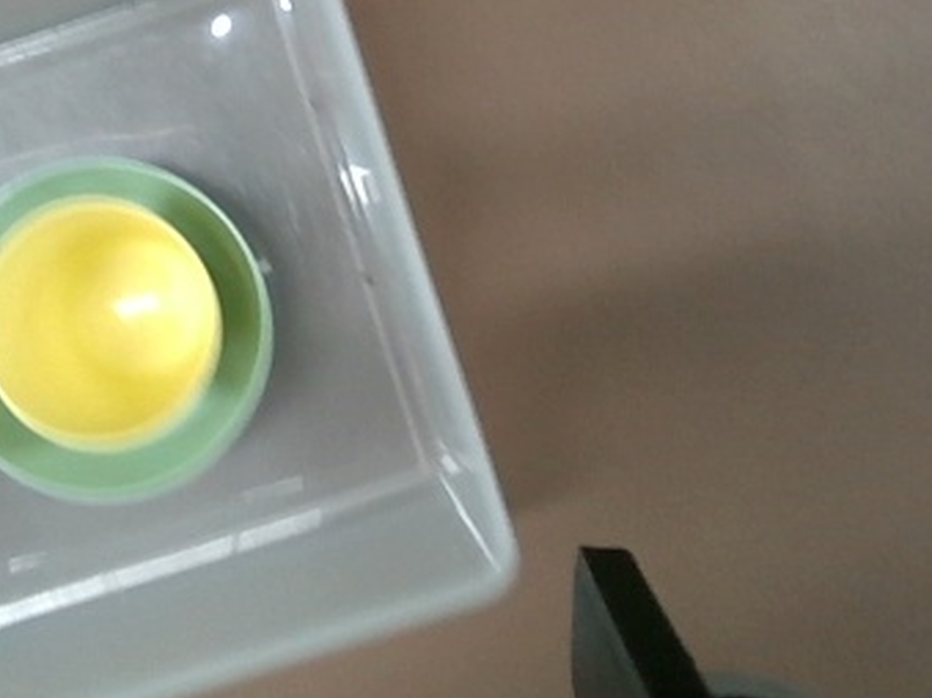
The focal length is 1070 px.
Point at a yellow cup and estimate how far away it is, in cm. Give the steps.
Pixel: (94, 306)
Opposite edges: (7, 234), (186, 413)
Size in the image = sqrt((186 - 7)**2 + (413 - 234)**2) = 253 px
Real size ~ 8.1 cm
Depth = focal length * real size / size in the image = 1070 * 8.1 / 253 = 34.3 cm
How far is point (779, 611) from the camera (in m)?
0.418
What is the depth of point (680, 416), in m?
0.420
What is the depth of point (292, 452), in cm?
42.1
